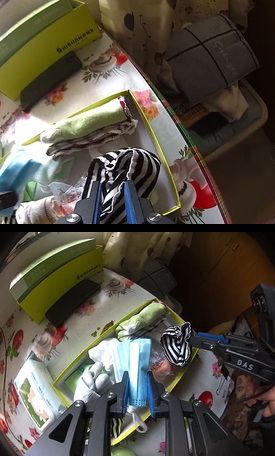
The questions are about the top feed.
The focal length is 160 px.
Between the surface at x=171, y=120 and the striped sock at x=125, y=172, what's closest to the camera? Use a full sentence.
Of the surface at x=171, y=120 and the striped sock at x=125, y=172, the one in front from the camera's view is the striped sock at x=125, y=172.
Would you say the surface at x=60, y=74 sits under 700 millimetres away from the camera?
Yes
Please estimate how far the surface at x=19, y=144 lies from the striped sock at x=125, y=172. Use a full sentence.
The distance separating the surface at x=19, y=144 and the striped sock at x=125, y=172 is roughly 24.6 centimetres.
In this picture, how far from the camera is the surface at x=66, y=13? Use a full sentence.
The surface at x=66, y=13 has a depth from the camera of 27.8 centimetres.
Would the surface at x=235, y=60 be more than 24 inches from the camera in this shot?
No
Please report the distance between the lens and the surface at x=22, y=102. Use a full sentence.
The surface at x=22, y=102 has a depth from the camera of 30.1 centimetres.
